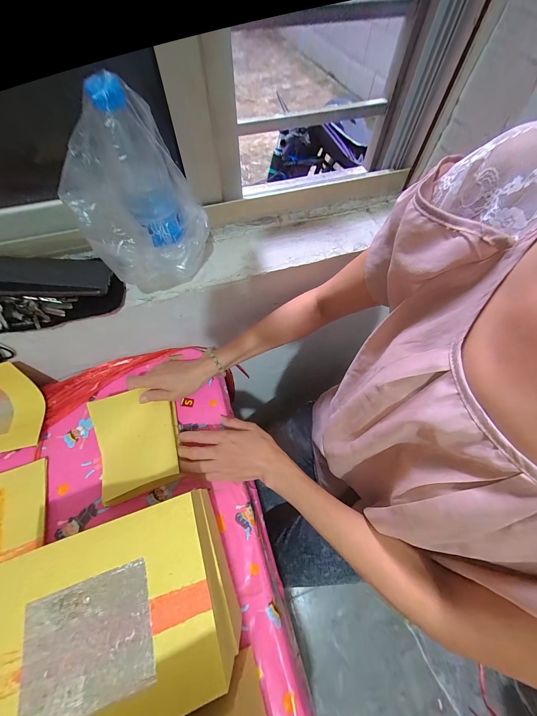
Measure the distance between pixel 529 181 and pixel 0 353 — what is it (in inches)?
24.96

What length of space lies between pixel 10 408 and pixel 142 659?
41.7cm

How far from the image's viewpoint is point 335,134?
1.06 m

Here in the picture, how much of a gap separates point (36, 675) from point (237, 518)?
223mm

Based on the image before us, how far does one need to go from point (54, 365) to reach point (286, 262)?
44.8cm

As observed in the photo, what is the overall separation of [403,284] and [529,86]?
1.032ft

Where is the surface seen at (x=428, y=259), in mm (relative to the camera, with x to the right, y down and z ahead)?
(134, -82, 216)

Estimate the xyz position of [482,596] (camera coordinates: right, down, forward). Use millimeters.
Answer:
(179, 200, 216)

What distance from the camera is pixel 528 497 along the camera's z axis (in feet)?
0.52

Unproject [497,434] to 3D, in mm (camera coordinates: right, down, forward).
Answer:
(148, 50, 167)

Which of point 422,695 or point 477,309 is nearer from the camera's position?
point 477,309

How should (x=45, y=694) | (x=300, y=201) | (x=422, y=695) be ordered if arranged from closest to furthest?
1. (x=45, y=694)
2. (x=300, y=201)
3. (x=422, y=695)

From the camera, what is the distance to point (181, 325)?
18.84 inches

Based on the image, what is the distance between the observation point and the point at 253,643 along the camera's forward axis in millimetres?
319

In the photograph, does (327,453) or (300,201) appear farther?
(300,201)

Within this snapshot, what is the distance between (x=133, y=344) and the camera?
0.49m

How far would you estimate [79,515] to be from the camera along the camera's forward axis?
37.9 cm

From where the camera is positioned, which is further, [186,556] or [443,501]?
[186,556]

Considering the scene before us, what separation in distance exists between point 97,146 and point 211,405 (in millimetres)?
366

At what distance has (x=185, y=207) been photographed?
0.36m

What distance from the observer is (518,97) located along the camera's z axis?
0.32 metres

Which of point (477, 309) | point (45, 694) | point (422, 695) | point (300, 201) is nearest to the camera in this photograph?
point (477, 309)

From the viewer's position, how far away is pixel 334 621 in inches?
34.78
